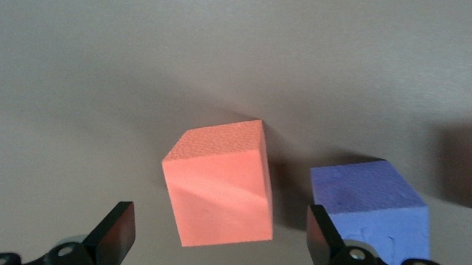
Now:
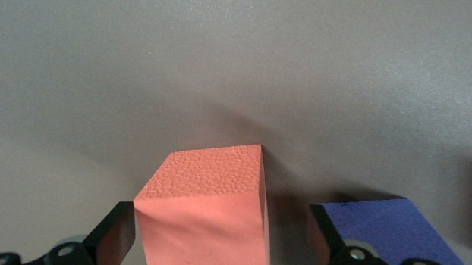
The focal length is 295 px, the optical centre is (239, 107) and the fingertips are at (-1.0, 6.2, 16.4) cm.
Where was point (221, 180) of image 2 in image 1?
[230, 145]
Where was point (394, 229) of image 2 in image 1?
[374, 183]
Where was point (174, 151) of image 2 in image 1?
[189, 129]
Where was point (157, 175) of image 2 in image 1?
[177, 145]
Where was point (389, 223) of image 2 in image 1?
[370, 179]
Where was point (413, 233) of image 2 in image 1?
[389, 186]
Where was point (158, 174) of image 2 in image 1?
[179, 144]
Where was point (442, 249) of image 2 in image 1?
[411, 195]
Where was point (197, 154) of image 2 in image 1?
[209, 130]
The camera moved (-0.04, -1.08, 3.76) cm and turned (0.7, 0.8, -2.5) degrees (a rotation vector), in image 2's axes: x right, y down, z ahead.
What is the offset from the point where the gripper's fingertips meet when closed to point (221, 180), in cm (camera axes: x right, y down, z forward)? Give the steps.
In image 1: (230, 145)
Lens distortion: small
With the camera's turn undone = (230, 145) rotated by (-0.7, -0.8, 2.5) degrees = (224, 148)
Shift in y = 148 - 180 = -32 px
Pixels from centre = 148 - 107 = 41 px
Depth = (focal length * move down - pixels from centre * move ahead) / shift = (295 * (-1.08) - 41 * 3.76) / (-32) = (-318.6 - 154.16) / (-32) = -472.76 / (-32) = 14.8 cm
Right of the camera = (x - centre x) * depth / focal length = (221 - 239) * 14.8 / 295 = -0.9 cm
Down from the camera = (y - centre y) * depth / focal length = (180 - 107) * 14.8 / 295 = 3.7 cm
Offset = (right, down, depth) - fingertips = (-0.9, 3.7, 14.8) - (-1.0, 6.2, 16.4) = (0.1, -2.5, -1.6) cm
Would closing now pinch that exact spot? no
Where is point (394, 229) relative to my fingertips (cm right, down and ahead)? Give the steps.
In image 1: (374, 183)
Lens distortion: small
With the camera's turn undone = (374, 183) rotated by (-0.7, -0.8, 2.5) degrees = (366, 192)
Shift in y = 192 - 229 = -37 px
Pixels from centre = 192 - 107 = 85 px
Depth = (focal length * move down - pixels from centre * move ahead) / shift = (295 * (-1.08) - 85 * 3.76) / (-37) = (-318.6 - 319.6) / (-37) = -638.2 / (-37) = 17.2 cm
Right of the camera = (x - centre x) * depth / focal length = (394 - 239) * 17.2 / 295 = 9.0 cm
Down from the camera = (y - centre y) * depth / focal length = (229 - 107) * 17.2 / 295 = 7.1 cm
Offset = (right, down, depth) - fingertips = (9.0, 7.1, 17.2) - (-1.0, 6.2, 16.4) = (10.0, 0.9, 0.8) cm
Would closing now pinch that exact spot? no
